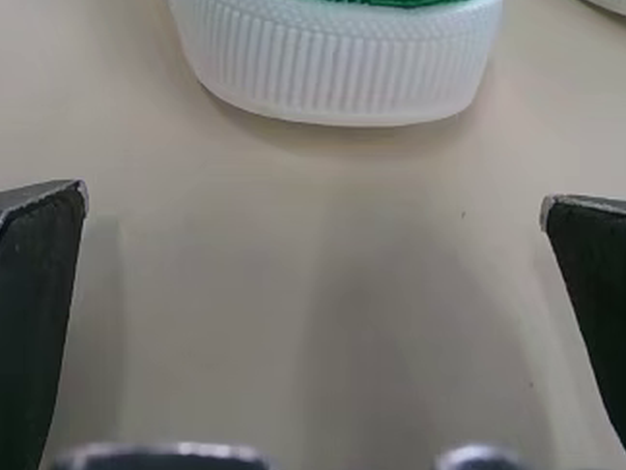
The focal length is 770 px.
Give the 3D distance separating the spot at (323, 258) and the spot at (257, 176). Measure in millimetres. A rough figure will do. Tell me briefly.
Roughly 19 mm.
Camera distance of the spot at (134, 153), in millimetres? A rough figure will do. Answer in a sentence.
That's 126 mm.
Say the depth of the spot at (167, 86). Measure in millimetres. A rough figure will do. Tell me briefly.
Approximately 137 mm.
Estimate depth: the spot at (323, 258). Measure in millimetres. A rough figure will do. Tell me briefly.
Roughly 118 mm from the viewpoint.
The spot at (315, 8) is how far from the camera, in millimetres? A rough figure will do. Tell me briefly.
About 115 mm from the camera.
